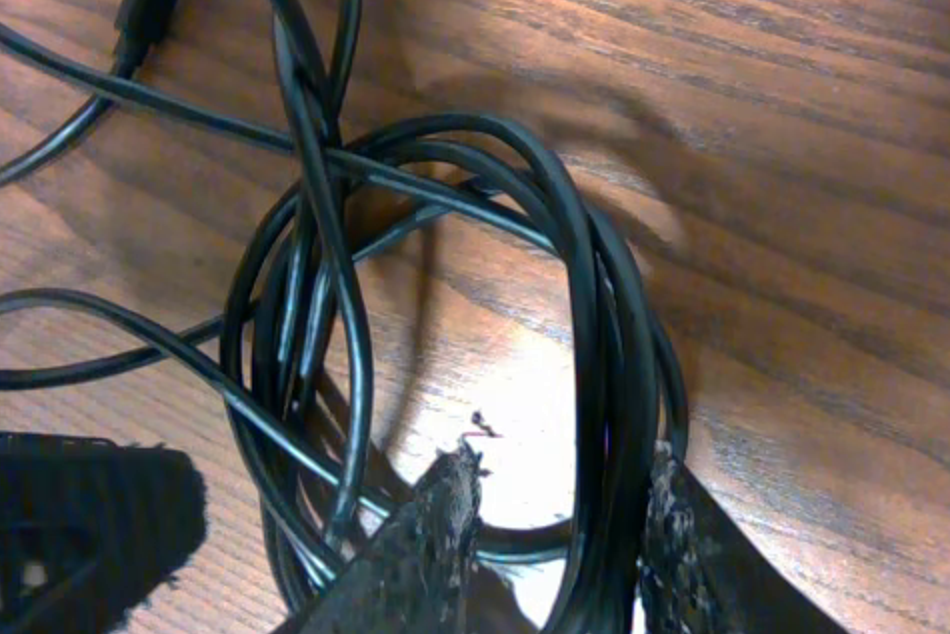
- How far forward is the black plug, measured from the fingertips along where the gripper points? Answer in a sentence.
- The black plug is 0.10 metres ahead.
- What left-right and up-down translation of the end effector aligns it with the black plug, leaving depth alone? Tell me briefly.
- 0.10 metres left and 0.07 metres up.
